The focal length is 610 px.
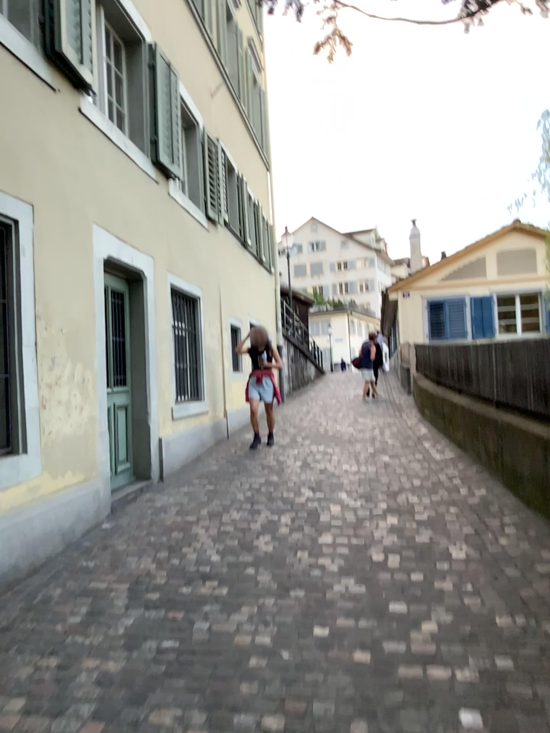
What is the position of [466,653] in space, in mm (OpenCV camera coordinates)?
(819, 1248, 2582)

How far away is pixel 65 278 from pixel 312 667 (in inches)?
119

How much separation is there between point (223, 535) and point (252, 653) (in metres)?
1.71

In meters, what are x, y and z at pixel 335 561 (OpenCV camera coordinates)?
(0.39, 1.28, 3.84)

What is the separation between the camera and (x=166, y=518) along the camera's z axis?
4.87 m

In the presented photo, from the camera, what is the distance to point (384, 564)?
385cm

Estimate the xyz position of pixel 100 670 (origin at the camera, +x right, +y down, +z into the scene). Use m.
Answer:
(-0.73, 1.31, 2.57)

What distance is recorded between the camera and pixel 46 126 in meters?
4.05

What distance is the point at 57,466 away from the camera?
409 centimetres

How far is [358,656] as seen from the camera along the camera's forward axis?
2.66 metres

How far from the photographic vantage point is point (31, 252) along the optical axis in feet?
12.6

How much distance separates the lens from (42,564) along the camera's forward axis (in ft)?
12.4

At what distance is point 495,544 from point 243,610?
1.86 m

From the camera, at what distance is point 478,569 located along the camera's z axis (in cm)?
356

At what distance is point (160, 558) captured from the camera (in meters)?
3.90

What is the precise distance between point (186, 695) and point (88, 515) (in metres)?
2.36

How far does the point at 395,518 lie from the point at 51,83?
160 inches
